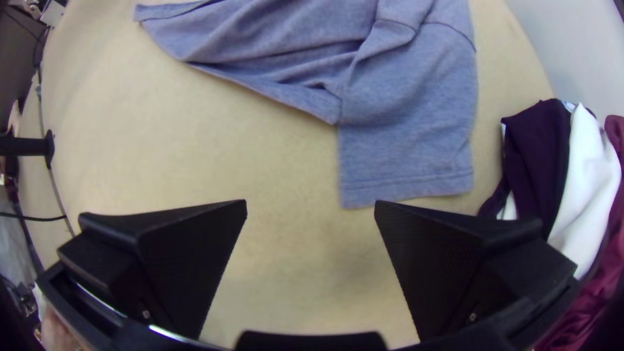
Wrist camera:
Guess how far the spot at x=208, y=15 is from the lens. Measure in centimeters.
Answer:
About 15.0 cm.
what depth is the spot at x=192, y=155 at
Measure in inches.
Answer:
About 6.9 in.
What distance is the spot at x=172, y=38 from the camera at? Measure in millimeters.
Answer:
About 156 mm.
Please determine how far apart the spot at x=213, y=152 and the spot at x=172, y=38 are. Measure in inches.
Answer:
About 4.5 in.
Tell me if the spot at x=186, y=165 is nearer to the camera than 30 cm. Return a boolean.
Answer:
True
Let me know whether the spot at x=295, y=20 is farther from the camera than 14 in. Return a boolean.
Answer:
False
